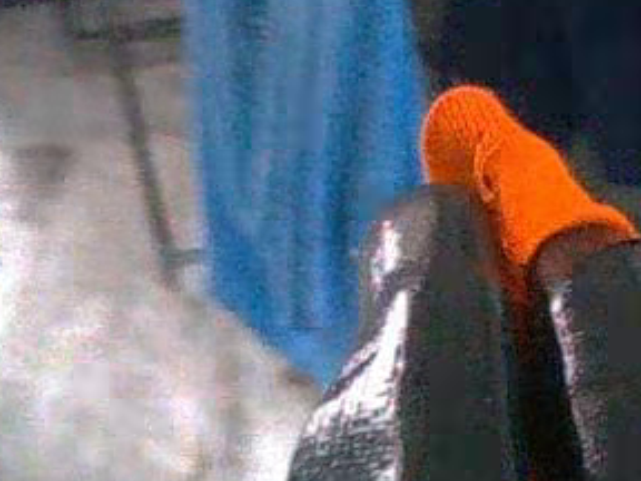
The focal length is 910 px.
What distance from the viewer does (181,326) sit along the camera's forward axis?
1.204m

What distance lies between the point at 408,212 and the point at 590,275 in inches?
0.75

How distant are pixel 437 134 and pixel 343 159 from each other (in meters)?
0.667

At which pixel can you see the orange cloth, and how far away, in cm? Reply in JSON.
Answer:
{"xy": [501, 159], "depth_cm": 9.2}

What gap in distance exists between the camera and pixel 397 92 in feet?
2.298

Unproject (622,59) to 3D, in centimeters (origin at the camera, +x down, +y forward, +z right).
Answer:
(-18.5, 88.6, 30.8)

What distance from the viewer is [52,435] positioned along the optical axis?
1.083 metres

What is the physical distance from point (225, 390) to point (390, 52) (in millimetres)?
569

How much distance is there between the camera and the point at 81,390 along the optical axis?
3.699 feet

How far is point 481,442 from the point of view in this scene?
0.199 ft

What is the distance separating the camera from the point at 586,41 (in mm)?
889

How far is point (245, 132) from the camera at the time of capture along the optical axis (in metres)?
0.890

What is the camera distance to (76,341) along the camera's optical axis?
3.887 feet

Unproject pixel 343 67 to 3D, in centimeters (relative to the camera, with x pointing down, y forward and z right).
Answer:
(-13.6, 70.8, 1.9)
